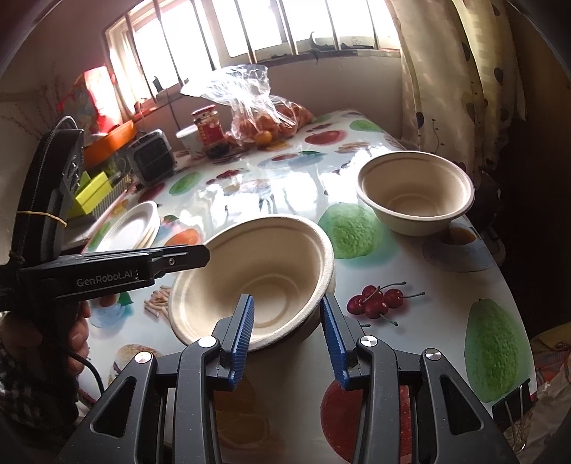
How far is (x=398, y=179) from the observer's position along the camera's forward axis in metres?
0.236

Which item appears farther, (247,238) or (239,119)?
(239,119)

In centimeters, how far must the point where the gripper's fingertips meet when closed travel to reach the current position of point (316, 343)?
5.6

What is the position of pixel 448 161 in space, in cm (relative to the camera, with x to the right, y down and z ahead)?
(18.8, -9.3, 18.9)

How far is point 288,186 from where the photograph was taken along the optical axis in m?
0.327

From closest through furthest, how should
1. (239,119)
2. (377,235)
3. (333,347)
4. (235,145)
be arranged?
(333,347) → (377,235) → (239,119) → (235,145)

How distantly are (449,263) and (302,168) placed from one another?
27.7cm

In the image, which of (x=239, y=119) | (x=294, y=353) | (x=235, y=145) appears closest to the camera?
(x=294, y=353)

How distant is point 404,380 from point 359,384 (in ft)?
0.062

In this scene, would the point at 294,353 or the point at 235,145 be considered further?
the point at 235,145

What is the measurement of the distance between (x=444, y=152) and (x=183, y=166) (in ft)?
2.238

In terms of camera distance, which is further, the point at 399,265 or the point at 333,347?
the point at 399,265

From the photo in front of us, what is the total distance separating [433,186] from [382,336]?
0.184 m

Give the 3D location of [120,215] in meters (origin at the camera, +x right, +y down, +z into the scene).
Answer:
(-0.415, -0.069, 0.439)

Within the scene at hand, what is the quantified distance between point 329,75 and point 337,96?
8.1 cm

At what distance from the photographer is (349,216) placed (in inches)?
9.85

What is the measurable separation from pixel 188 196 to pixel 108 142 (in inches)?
21.62

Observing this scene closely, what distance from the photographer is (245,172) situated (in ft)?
1.320

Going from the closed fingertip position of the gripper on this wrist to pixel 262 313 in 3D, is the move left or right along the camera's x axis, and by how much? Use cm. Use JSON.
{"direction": "left", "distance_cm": 2.0}

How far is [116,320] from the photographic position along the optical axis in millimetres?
211

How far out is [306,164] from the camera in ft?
1.222

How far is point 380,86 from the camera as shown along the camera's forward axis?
0.543 metres

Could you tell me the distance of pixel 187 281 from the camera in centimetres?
17.2

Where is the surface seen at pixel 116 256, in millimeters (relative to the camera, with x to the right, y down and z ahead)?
(-88, 7, 90)

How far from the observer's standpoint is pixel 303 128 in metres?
0.542

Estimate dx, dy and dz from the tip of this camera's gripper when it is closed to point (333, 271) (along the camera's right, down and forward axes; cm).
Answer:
(2.9, -1.9, 0.5)

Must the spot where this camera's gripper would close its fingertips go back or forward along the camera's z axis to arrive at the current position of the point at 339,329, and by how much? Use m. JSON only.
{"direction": "back", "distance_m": 0.044}
